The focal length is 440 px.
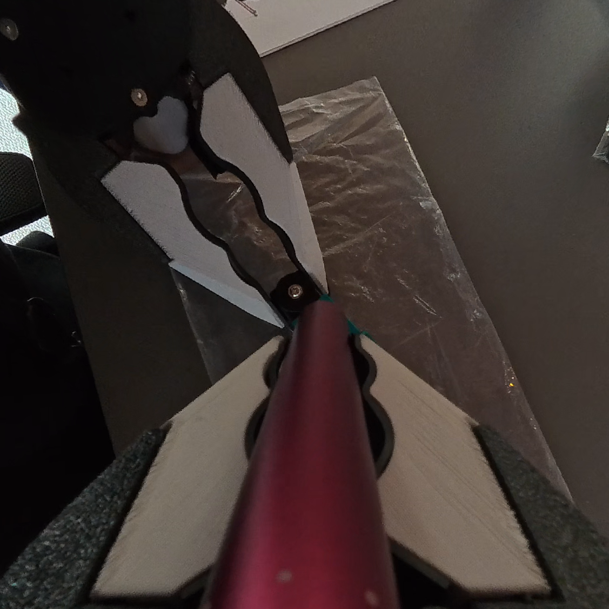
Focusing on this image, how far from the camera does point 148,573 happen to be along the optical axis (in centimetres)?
6.0

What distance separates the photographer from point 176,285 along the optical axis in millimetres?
275

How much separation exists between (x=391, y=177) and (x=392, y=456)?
0.833ft

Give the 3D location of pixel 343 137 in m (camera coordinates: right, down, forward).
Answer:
(0.028, -0.106, 0.316)

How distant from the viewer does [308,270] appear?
22.0 cm

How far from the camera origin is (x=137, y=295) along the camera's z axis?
27.2 cm

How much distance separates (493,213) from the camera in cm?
30.0

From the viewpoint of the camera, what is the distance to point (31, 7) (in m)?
0.177

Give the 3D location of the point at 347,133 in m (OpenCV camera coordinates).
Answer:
(0.031, -0.108, 0.317)

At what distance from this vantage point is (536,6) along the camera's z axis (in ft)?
1.193

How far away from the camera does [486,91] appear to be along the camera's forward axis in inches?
13.17

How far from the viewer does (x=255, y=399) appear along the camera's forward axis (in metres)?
0.101

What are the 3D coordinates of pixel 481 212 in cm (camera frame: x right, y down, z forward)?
(11.9, -5.7, 30.0)
